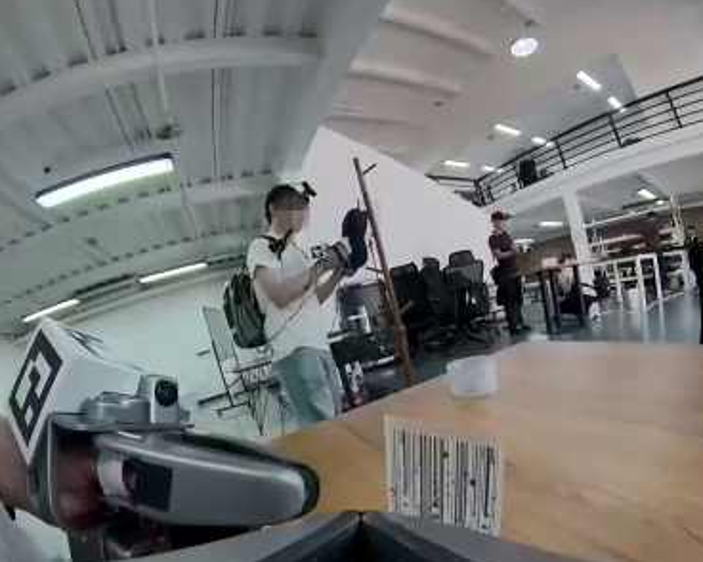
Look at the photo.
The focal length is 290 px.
please estimate depth for the surface at column 482, row 337
Maybe 3.056 m.

Based on this photo, what's the distance between the surface at column 503, row 377 and the surface at column 426, row 194?
About 3.858 m.

What's the z-distance of the surface at column 440, row 473 from the camera?
The depth is 0.145 m.

Give me the range from the camera to the surface at column 287, row 425.
The camera is 2.856 m from the surface at column 287, row 425.

Find the depth of the surface at column 503, row 377.
Looks like 0.597 m.

hey which is further back, the surface at column 560, row 490 or the surface at column 390, row 404
The surface at column 390, row 404 is further.

